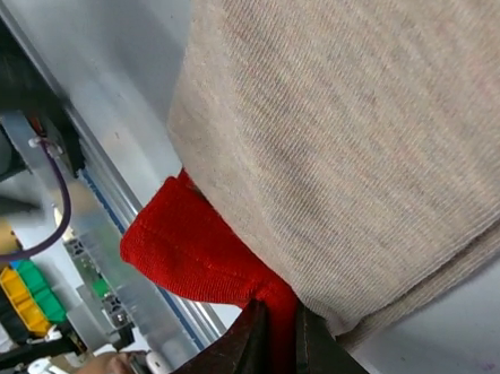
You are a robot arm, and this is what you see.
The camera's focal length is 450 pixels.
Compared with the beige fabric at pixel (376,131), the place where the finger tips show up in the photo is lower.
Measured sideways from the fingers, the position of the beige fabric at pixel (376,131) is 19 mm right.
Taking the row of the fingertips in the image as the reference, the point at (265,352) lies below it.
